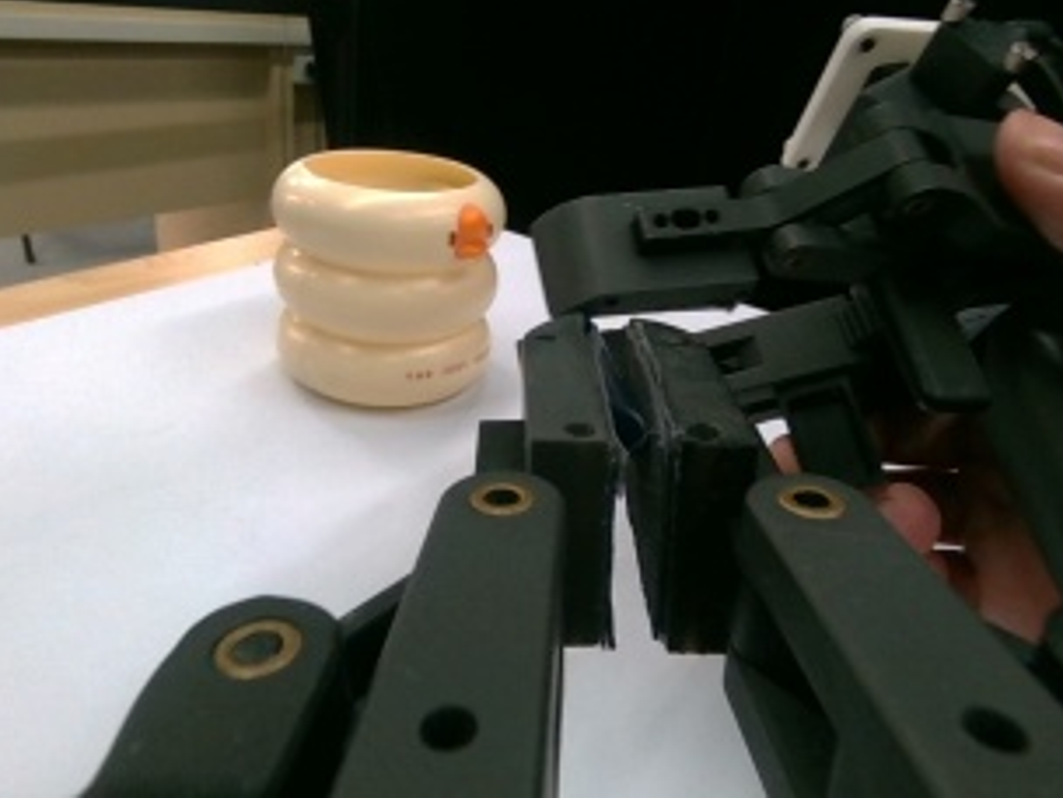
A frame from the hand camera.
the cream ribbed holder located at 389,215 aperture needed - 9.5 cm
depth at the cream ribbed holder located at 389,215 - 30.3 cm
